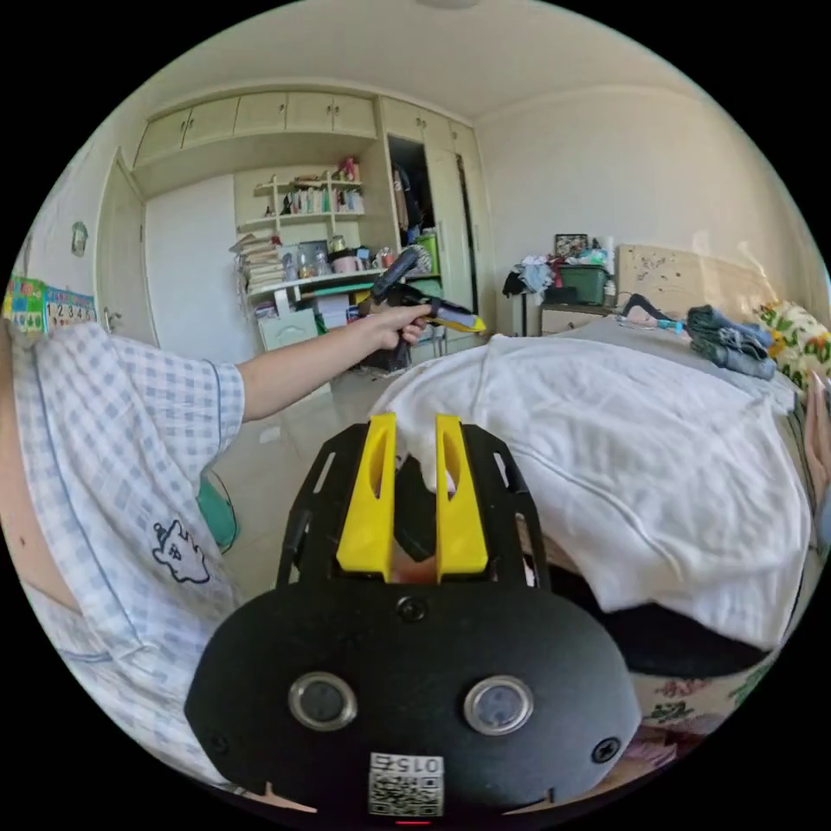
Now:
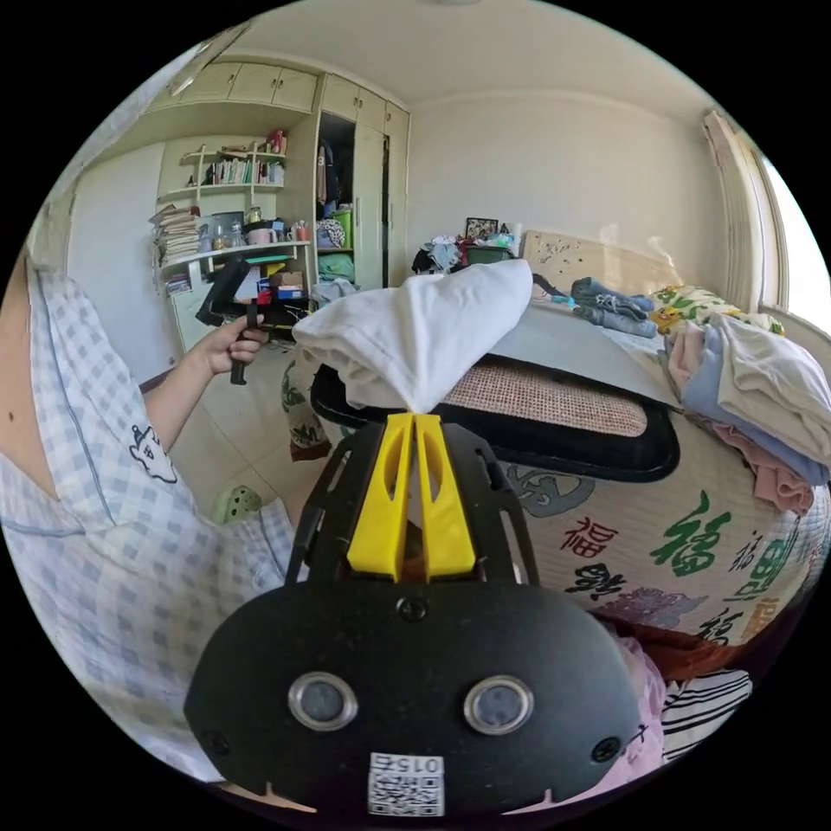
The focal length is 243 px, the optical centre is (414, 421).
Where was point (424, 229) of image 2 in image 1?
[513, 250]
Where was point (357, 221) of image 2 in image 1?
[442, 245]
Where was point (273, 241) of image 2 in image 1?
[359, 269]
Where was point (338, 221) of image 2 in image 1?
[423, 246]
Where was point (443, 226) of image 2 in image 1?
[533, 245]
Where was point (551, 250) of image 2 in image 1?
[648, 265]
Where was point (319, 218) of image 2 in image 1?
[404, 244]
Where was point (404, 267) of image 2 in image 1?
[494, 291]
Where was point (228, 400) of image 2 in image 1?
[314, 428]
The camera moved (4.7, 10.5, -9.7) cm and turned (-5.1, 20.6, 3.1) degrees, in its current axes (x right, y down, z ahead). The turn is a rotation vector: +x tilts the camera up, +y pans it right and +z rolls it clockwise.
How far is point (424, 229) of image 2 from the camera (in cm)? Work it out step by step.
Same point in image 1: (513, 250)
Lens distortion: too large to triangulate
Depth by eye ≈ 240.5 cm
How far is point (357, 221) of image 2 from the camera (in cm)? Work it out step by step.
Same point in image 1: (442, 245)
Lens distortion: too large to triangulate
Depth by eye ≈ 195.8 cm
